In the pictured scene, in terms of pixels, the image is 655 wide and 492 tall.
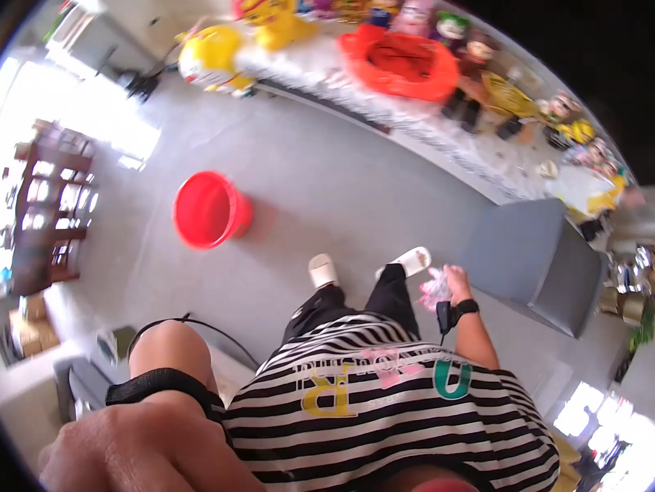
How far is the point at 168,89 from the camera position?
1220mm

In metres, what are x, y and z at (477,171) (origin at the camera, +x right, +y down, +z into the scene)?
(0.581, -0.294, 0.827)

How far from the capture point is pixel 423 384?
187 millimetres

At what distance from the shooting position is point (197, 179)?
927mm

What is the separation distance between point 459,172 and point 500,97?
37.9 cm

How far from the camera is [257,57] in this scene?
0.777 m

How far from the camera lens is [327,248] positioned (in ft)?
3.944

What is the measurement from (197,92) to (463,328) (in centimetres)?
172.0

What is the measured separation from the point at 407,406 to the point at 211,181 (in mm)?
1001

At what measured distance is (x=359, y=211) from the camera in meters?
1.198

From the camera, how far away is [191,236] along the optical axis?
913 millimetres

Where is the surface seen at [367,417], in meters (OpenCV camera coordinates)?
(0.029, 0.136, 0.164)

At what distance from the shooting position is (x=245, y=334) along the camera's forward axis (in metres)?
1.199

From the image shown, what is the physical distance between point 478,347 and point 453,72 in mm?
764

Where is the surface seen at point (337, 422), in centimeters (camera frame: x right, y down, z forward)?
(0.6, 13.8, 16.2)

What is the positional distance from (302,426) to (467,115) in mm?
981

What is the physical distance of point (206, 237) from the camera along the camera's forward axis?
0.909m

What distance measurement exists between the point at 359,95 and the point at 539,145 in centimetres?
79.2
